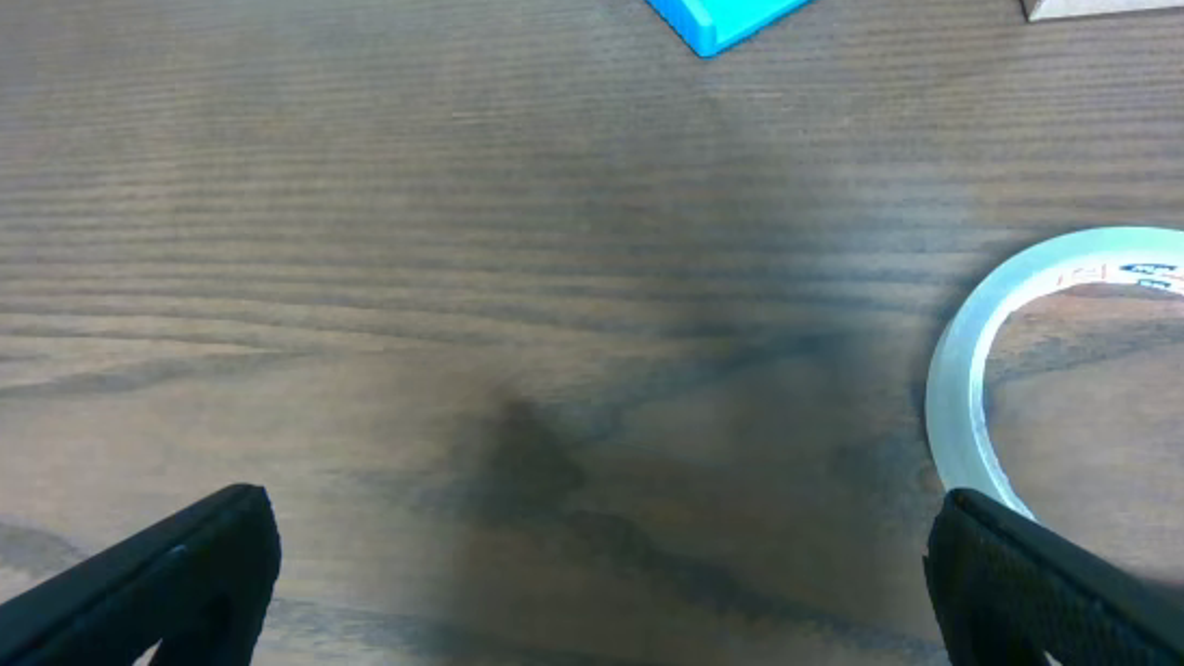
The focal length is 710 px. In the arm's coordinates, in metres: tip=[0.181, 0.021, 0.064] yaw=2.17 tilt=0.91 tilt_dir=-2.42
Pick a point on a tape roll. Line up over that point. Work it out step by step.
Tape roll: at (1176, 262)
Where the gripper would land: (643, 561)
Error right in the picture ≈ 0.128 m
Error up in the picture ≈ 0.063 m
Picture right, in the arm's axes = (cos(yaw), sin(yaw)) = (cos(2.17), sin(2.17)) = (-0.564, 0.826)
Picture up, in the arm's axes = (-sin(yaw), cos(yaw)) = (-0.826, -0.564)
Move = error right × picture right + error up × picture up = 0.128 × (-0.564, 0.826) + 0.063 × (-0.826, -0.564) = (-0.124, 0.070) m
Target = tip + move = (0.181, 0.021) + (-0.124, 0.070) = (0.057, 0.091) m
Distance to move = √((-0.124)² + 0.070²) = 0.142 m
Already lined up (within 0.02 m)? 0.142 ≥ 0.02, so no
